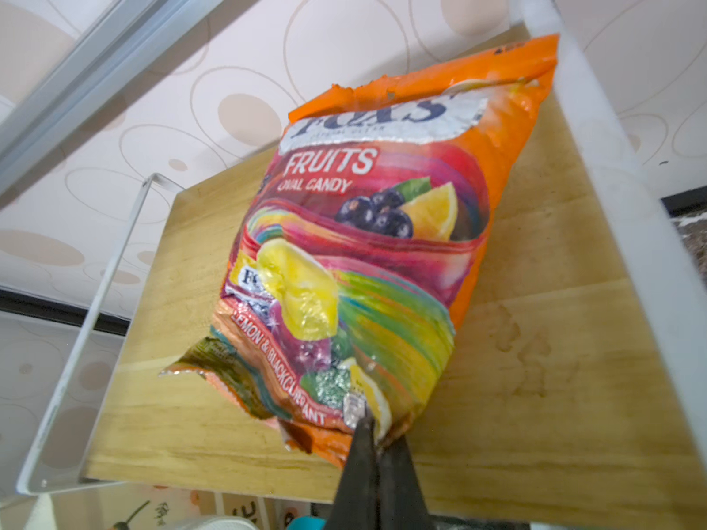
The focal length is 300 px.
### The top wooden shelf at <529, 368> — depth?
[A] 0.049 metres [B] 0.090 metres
[B] 0.090 metres

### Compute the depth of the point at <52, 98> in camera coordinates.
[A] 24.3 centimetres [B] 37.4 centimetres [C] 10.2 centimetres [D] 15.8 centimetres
[A] 24.3 centimetres

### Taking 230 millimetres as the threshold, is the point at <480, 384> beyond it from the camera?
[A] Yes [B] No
[B] No

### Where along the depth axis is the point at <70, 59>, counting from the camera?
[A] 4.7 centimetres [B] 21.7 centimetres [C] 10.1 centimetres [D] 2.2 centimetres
[B] 21.7 centimetres

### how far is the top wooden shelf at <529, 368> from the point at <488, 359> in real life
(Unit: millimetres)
12 millimetres.

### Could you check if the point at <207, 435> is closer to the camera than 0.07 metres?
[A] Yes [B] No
[B] No

